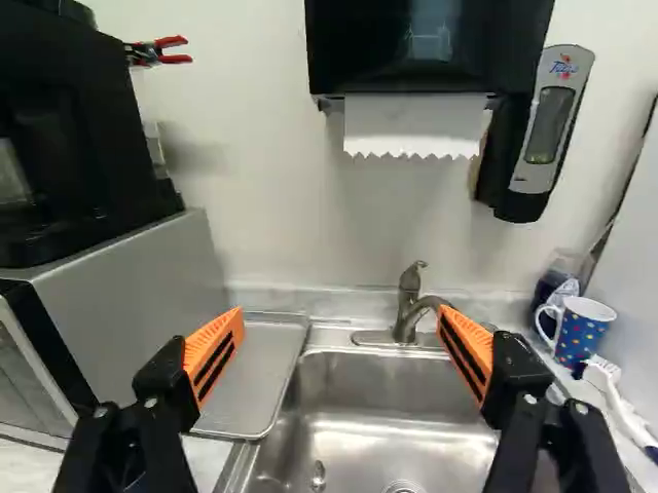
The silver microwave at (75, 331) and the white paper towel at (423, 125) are 53.5 centimeters apart.
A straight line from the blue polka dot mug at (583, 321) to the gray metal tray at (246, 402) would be 68.7 centimeters long.
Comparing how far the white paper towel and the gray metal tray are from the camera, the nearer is the white paper towel.
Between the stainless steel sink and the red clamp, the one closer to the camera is the red clamp.
